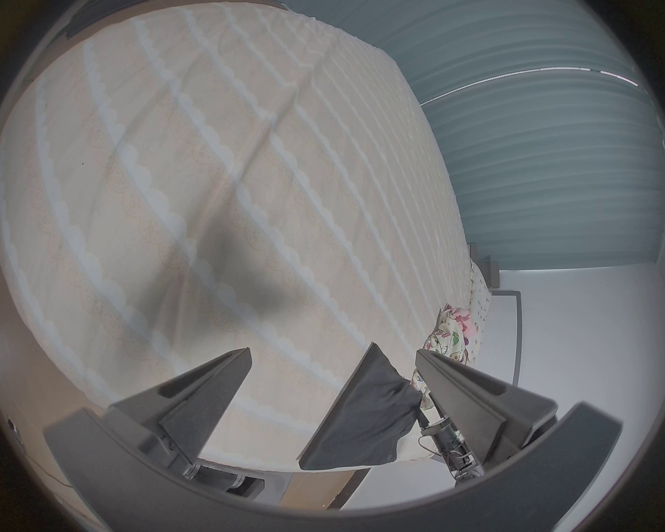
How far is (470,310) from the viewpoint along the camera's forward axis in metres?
1.024

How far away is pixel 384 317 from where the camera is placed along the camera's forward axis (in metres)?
0.323

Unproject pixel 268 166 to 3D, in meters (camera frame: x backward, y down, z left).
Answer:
(-0.178, -0.110, 0.069)

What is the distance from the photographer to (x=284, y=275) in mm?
190

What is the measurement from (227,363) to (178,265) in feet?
0.341

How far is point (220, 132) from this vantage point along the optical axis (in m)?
0.139

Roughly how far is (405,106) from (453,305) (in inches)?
34.62

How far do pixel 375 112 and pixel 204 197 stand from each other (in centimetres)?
44.1

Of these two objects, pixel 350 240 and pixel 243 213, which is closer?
pixel 243 213

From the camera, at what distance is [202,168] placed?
0.432 feet

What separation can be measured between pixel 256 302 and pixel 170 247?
0.092 meters

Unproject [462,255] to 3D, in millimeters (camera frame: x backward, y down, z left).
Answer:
(-999, -65, -846)

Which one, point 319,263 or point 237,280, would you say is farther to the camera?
point 319,263

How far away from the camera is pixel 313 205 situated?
0.718ft

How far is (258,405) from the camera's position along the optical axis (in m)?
0.156

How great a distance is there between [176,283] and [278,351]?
0.397 feet

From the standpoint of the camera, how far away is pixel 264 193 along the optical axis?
0.175 metres

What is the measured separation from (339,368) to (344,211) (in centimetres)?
22.8

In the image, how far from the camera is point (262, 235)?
0.570 ft

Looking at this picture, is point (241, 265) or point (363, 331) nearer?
point (241, 265)

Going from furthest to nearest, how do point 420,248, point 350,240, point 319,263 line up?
1. point 420,248
2. point 350,240
3. point 319,263

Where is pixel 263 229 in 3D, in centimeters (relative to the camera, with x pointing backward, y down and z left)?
(-17.5, -3.8, 6.9)

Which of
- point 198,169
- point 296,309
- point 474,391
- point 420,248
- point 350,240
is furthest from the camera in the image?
point 420,248
